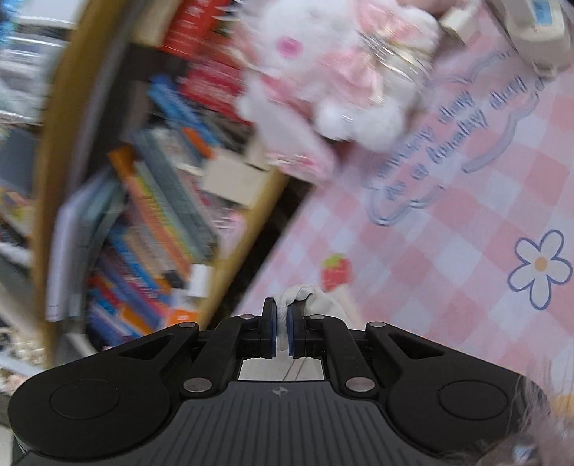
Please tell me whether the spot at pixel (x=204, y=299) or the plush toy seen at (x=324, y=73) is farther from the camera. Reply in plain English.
The spot at pixel (x=204, y=299), it's more distant.
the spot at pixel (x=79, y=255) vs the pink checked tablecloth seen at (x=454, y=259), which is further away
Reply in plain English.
The spot at pixel (x=79, y=255) is further away.
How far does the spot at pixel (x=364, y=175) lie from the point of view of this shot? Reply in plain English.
24.3 cm, roughly.
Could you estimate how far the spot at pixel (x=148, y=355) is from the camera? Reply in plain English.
It's roughly 6.9 cm from the lens.
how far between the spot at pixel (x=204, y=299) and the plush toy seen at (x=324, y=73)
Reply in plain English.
My estimate is 36.0 cm.
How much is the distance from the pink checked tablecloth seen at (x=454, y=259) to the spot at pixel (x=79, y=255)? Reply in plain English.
I'd say 42.3 cm.
